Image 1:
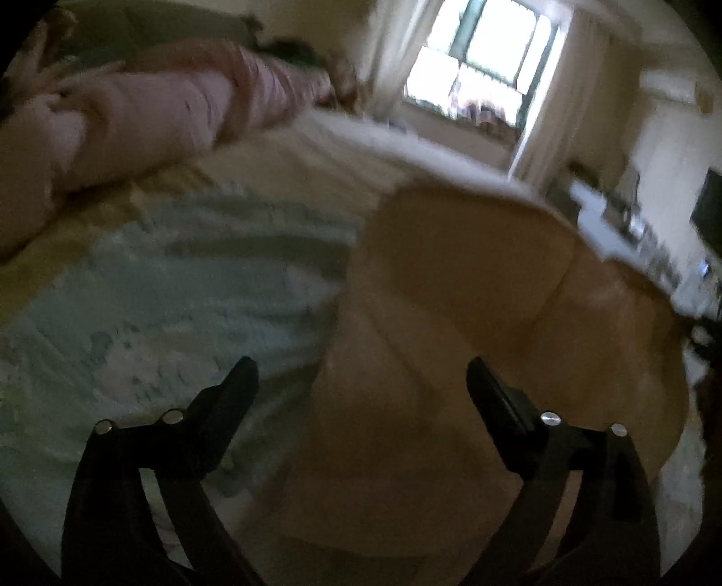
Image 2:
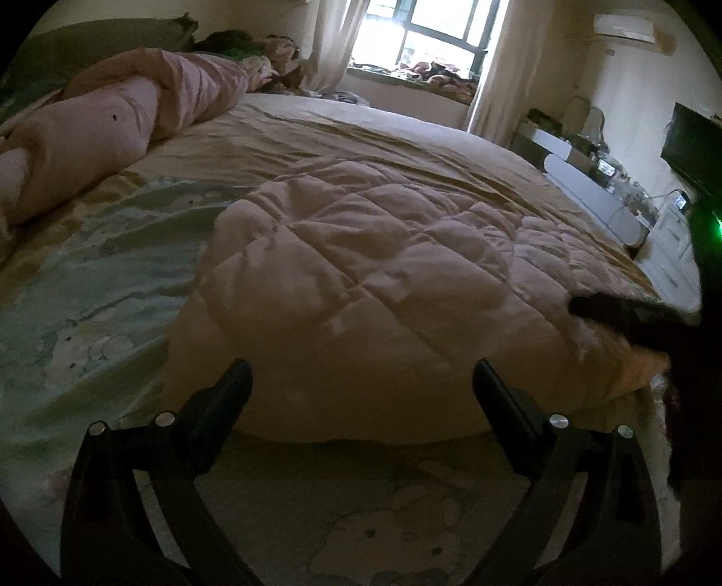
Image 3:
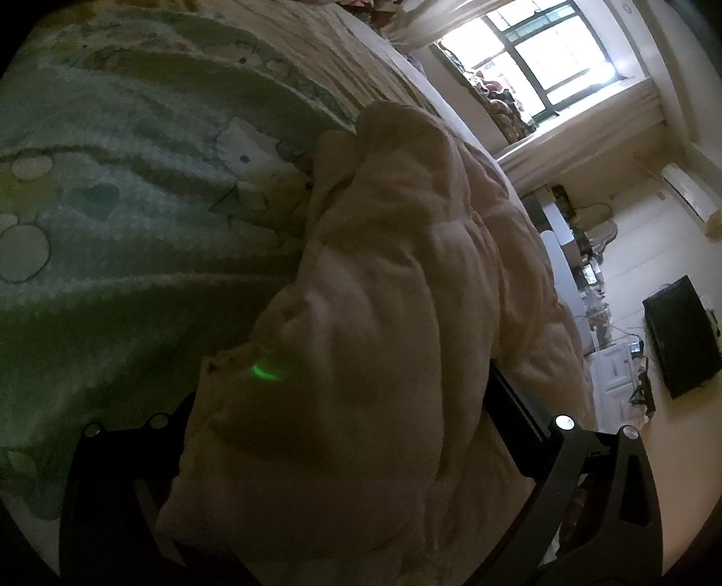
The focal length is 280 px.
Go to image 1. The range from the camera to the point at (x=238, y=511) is twelve centimetres.
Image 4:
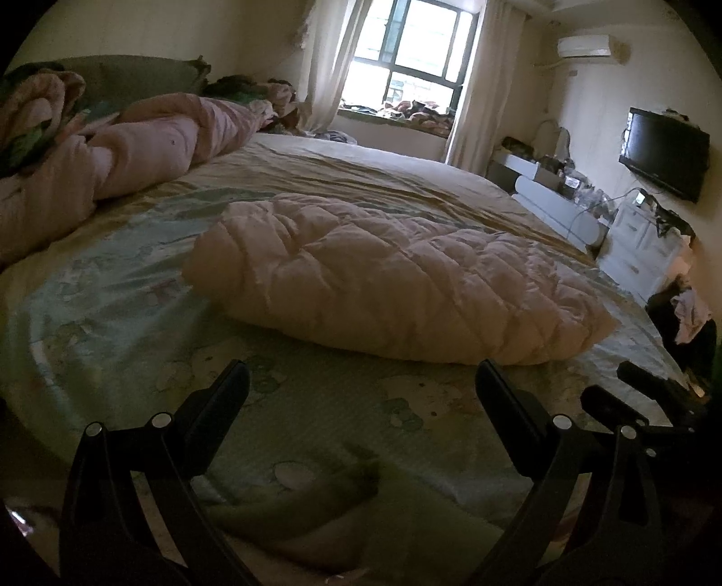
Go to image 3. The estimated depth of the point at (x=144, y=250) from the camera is nine centimetres.
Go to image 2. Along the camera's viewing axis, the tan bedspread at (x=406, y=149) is sixty-nine centimetres out.
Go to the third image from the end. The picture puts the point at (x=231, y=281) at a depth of fourteen centimetres.
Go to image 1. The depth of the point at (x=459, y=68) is two hundred twenty centimetres.
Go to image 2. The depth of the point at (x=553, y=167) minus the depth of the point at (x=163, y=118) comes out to one hundred twenty centimetres.
